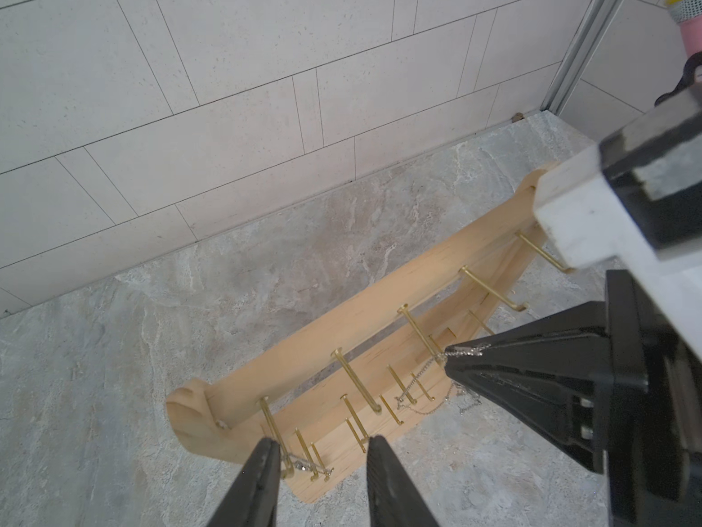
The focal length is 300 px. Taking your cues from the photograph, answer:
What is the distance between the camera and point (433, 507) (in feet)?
1.037

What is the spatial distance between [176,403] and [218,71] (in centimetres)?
41.9

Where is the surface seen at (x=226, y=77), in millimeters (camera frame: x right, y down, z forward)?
(-170, -235, 403)

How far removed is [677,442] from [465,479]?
0.268m

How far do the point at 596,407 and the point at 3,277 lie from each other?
701mm

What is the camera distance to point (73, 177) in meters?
0.386

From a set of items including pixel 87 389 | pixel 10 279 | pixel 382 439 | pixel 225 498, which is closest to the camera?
pixel 225 498

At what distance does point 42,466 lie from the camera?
323 mm

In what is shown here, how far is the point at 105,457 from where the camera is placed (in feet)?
1.085

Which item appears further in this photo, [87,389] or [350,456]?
[87,389]

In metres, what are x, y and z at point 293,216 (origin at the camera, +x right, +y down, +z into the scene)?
(-0.102, -0.075, 0.520)

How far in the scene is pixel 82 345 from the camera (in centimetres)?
40.3

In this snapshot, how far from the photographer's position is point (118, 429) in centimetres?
34.6

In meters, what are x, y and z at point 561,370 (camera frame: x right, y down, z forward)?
(0.089, 0.043, 0.136)

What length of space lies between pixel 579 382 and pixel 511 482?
266mm

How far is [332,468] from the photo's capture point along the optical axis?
308 mm

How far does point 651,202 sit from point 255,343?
0.401 metres

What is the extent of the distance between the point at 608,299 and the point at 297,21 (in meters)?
0.435

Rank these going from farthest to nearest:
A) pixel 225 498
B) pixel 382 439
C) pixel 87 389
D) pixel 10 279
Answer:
pixel 10 279
pixel 87 389
pixel 382 439
pixel 225 498

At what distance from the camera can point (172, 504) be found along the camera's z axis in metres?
0.309

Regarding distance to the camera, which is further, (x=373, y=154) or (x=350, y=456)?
(x=373, y=154)

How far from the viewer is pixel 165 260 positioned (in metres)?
0.481

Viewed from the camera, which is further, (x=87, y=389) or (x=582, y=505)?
(x=87, y=389)
